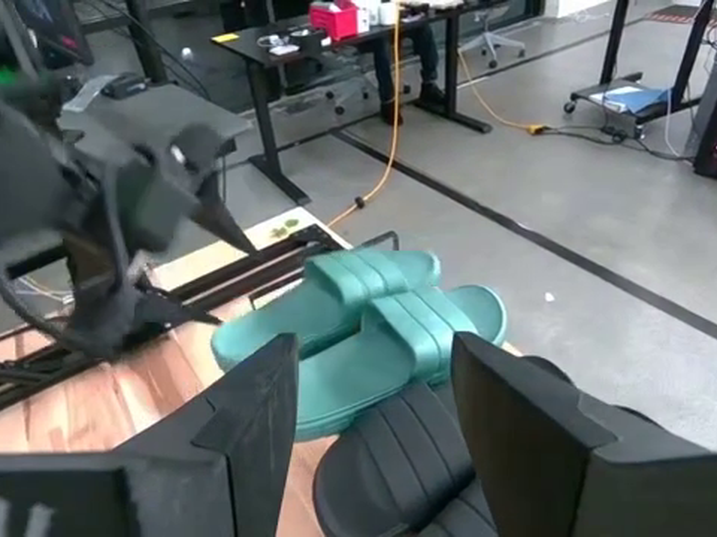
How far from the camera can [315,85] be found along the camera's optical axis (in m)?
3.935

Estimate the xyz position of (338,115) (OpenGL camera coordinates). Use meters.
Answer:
(-0.153, 1.135, -3.579)

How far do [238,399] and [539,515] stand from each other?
48 millimetres

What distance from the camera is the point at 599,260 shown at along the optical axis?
212.4 centimetres

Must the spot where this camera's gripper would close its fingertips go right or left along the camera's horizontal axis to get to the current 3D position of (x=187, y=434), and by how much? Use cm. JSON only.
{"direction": "left", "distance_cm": 2.7}

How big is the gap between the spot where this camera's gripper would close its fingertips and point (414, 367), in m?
0.320

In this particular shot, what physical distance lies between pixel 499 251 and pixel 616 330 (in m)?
0.599

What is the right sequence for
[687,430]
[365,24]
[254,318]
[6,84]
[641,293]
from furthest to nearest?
[365,24], [641,293], [687,430], [254,318], [6,84]

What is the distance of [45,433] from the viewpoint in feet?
2.082

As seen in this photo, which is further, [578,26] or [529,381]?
[578,26]

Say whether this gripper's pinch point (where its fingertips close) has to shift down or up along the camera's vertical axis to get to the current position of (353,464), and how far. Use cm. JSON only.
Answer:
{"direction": "down", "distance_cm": 13.6}

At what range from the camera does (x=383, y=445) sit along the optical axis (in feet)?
1.248

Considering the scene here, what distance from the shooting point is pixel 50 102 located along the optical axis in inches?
9.84

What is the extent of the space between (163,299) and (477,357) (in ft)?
2.555

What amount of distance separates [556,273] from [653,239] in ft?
1.740

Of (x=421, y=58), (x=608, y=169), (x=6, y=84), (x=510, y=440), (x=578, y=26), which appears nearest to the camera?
(x=510, y=440)

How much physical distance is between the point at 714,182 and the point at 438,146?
146.3 centimetres

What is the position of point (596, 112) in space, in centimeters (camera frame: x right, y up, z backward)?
(158.4, 104.2, -328.6)

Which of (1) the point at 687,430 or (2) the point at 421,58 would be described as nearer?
(1) the point at 687,430

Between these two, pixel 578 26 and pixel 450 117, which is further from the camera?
pixel 578 26

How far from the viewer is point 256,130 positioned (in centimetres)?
349.4

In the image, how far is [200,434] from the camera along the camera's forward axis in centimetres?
6.1

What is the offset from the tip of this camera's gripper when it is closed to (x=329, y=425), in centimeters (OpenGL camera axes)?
(-3.0, -11.5, -30.0)

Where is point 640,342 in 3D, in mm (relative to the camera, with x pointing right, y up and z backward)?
(999, -263, -1761)

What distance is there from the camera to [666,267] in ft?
6.761

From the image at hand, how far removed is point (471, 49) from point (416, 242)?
2701 millimetres

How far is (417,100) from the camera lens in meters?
3.655
